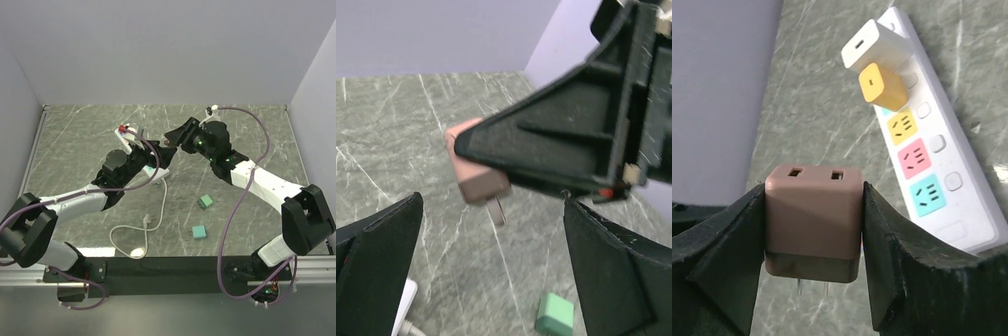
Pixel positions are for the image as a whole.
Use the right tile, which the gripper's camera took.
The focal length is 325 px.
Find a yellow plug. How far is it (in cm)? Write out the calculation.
Position in the image: (883, 85)
Edges: (859, 76), (907, 100)
Size in the image = √((907 - 859)² + (100 - 76)²) = 54 px
Physical size ≈ 5.9 cm
Distance = focal length · physical size / size in the image = 325 · 5.9 / 54 = 35.5 cm
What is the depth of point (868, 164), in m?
0.43
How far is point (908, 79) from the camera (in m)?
0.36
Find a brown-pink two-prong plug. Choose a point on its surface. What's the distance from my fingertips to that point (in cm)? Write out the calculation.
Where the fingertips would meet: pixel (814, 192), depth ≈ 14.9 cm
Brown-pink two-prong plug: pixel (812, 232), depth ≈ 13.1 cm
Ahead = object depth - fingertip depth = 13.1 - 14.9 = -1.8 cm
Right of the fingertips ≈ 0.0 cm
Down from the fingertips ≈ 1.4 cm
Straight-line distance = √(ahead² + right² + down²) = √((-1.8)² + 0.0² + 1.4²) = 2.3 cm
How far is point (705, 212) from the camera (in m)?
0.20
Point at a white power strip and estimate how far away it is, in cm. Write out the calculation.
Position in the image: (930, 154)
Edges: (888, 153), (957, 120)
Size in the image = √((957 - 888)² + (153 - 120)²) = 76 px
Physical size ≈ 8.1 cm
Distance = focal length · physical size / size in the image = 325 · 8.1 / 76 = 34.6 cm
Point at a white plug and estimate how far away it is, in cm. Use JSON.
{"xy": [873, 43], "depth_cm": 33.6}
